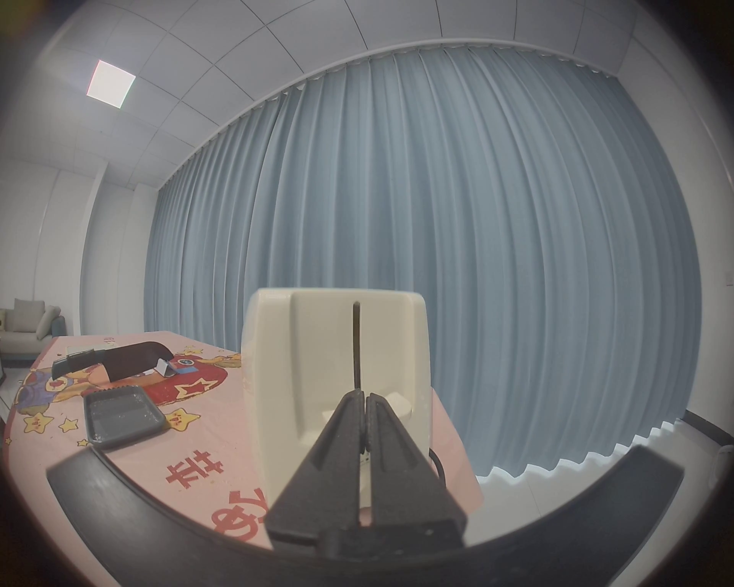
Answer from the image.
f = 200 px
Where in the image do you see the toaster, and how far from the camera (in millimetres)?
column 336, row 367, 104 millimetres
